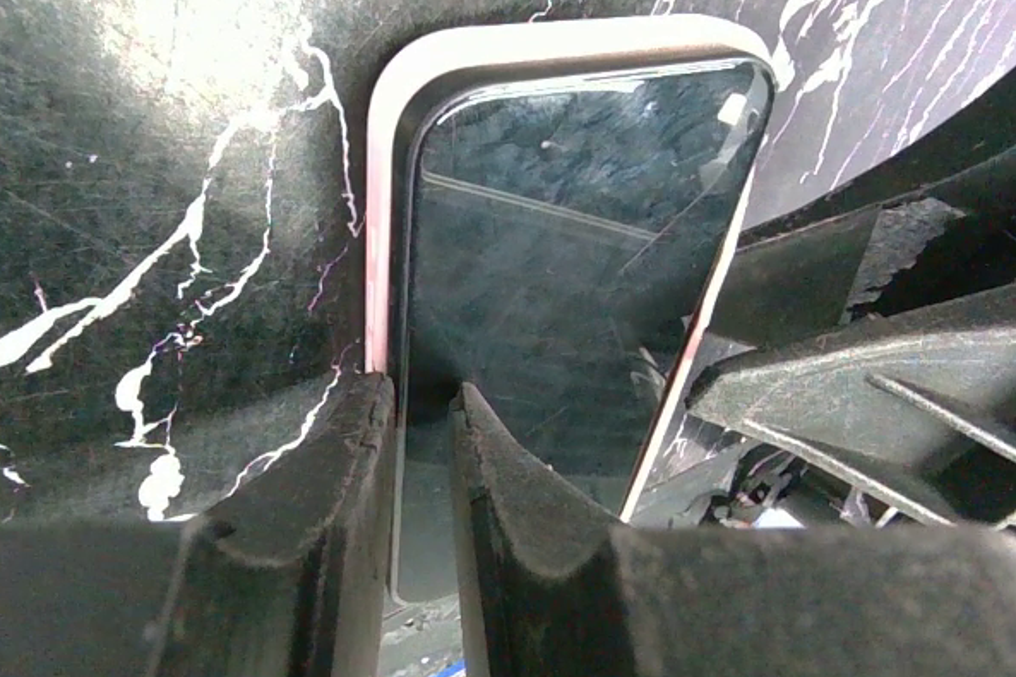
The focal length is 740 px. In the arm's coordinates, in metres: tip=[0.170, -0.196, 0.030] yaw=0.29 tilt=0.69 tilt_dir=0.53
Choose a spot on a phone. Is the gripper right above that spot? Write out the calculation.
Phone: pixel (573, 156)
Where the gripper would land: (418, 393)
Gap right in the picture ≈ 0.026 m
Gap up in the picture ≈ 0.049 m
Picture right, in the arm's axes = (cos(yaw), sin(yaw)) = (cos(0.29), sin(0.29)) = (0.958, 0.286)
Picture up, in the arm's axes = (-sin(yaw), cos(yaw)) = (-0.286, 0.958)
Move = gap right × picture right + gap up × picture up = 0.026 × (0.958, 0.286) + 0.049 × (-0.286, 0.958) = (0.011, 0.054) m
Goal = tip + move = (0.170, -0.196) + (0.011, 0.054) = (0.181, -0.142) m
Distance to move = √(0.011² + 0.054²) = 0.055 m
Lined up (within 0.02 m)? 0.055 ≥ 0.02, so no
